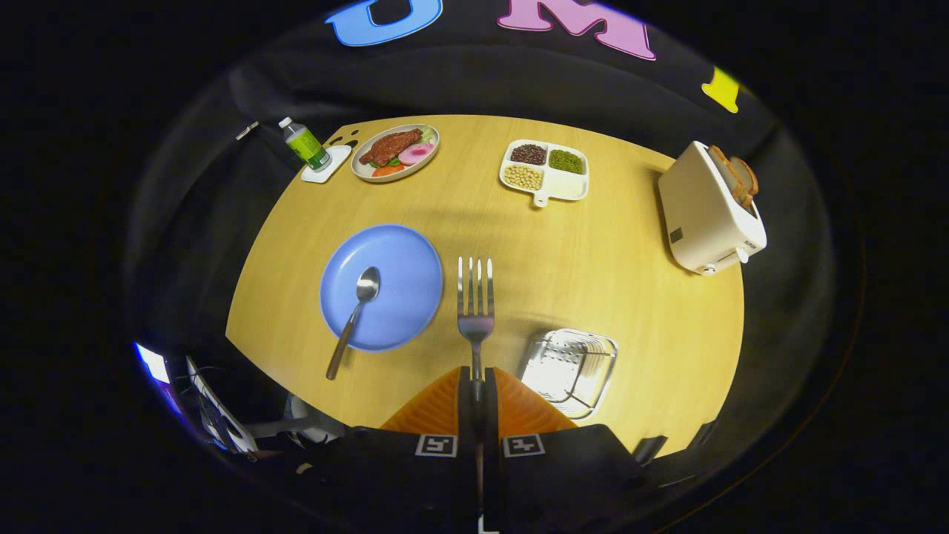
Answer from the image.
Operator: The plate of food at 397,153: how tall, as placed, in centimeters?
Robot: approximately 4.2 cm
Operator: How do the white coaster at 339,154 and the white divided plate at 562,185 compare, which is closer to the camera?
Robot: the white divided plate
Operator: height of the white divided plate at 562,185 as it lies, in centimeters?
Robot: approximately 1.7 cm
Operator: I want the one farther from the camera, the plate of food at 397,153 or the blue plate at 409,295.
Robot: the plate of food
